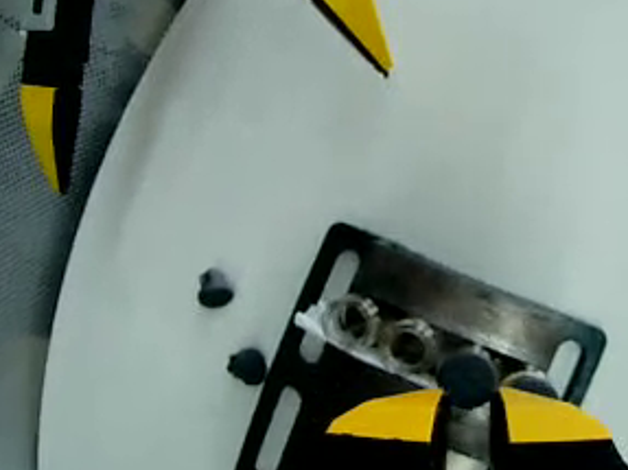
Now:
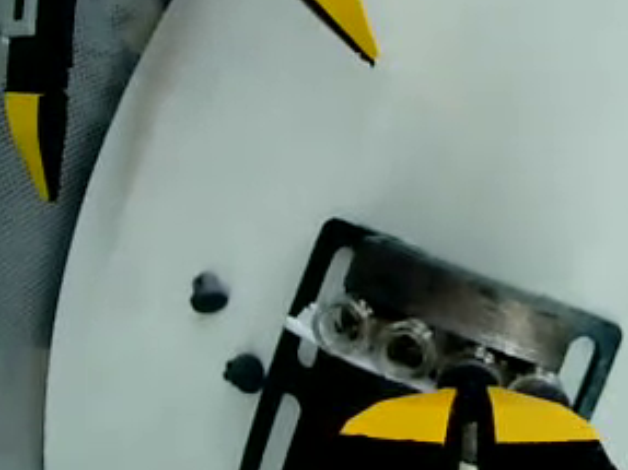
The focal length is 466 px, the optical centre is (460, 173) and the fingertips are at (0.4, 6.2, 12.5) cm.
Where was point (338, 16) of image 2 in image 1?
[354, 27]
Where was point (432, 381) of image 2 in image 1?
[431, 377]
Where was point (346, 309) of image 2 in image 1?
[353, 306]
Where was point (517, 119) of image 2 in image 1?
[517, 132]
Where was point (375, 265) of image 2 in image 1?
[379, 267]
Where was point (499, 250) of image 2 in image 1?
[497, 256]
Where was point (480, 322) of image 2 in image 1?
[477, 323]
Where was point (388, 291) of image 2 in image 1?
[393, 291]
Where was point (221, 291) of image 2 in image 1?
[227, 288]
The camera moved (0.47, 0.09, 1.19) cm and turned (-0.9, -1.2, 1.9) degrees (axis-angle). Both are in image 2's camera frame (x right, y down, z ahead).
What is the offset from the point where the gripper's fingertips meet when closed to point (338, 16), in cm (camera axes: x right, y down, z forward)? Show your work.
In image 1: (354, 27)
Lens distortion: too large to triangulate
Depth by eye ~ 15.7 cm
Right of the camera ~ -4.4 cm
Down from the camera ~ -5.7 cm
From the fingertips = (right, down, depth) - fingertips = (-4.4, -5.7, 15.7) - (0.4, 6.2, 12.5) = (-4.8, -11.9, 3.2) cm
Between the fingers? no
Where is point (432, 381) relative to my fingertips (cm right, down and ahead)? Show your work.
In image 1: (431, 377)
Lens distortion: significant, but it mostly cancels in the depth
Without the rotation = (431, 377) rotated by (0.9, 1.2, -1.9) degrees = (448, 369)
Shift in x = 448 - 432 = 16 px
Pixels from centre = 448 - 460 = -12 px
Depth = (focal length * move right - pixels from centre * move ahead) / shift = (466 * 0.47 - (-12) * 1.19) / 16 = (219.02 - (-14.28)) / 16 = 233.3 / 16 = 14.6 cm
Right of the camera ~ -1.0 cm
Down from the camera ~ 7.0 cm
From the fingertips = (right, down, depth) - fingertips = (-1.0, 7.0, 14.6) - (0.4, 6.2, 12.5) = (-1.4, 0.8, 2.1) cm
Between the fingers? no
